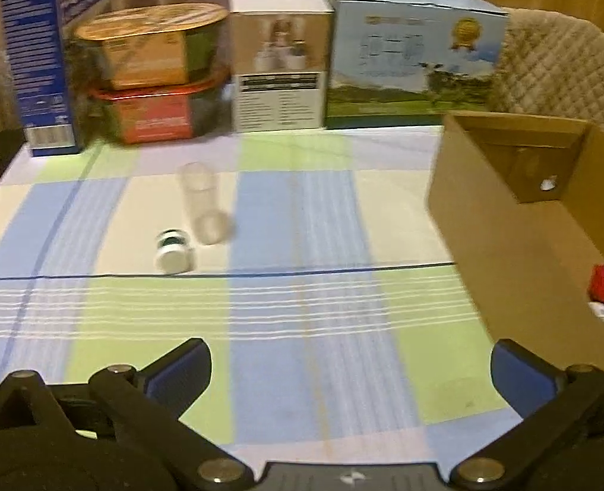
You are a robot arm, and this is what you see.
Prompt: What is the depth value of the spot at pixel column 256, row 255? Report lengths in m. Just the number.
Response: 0.455

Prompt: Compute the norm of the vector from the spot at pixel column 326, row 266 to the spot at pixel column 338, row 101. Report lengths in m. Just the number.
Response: 0.287

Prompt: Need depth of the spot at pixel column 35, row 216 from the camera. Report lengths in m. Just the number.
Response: 0.483

